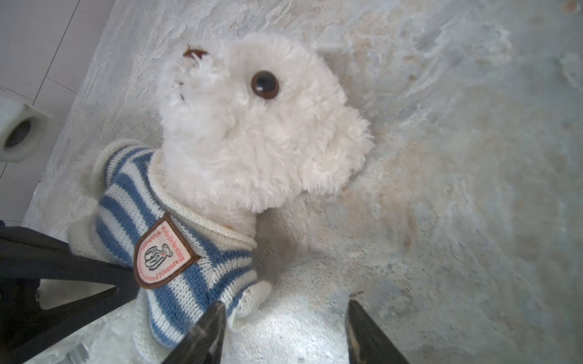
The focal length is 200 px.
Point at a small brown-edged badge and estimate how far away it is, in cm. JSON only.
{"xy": [165, 254], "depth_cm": 12.1}
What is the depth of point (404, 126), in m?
0.152
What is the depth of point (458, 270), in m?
0.122
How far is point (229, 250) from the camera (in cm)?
13.1
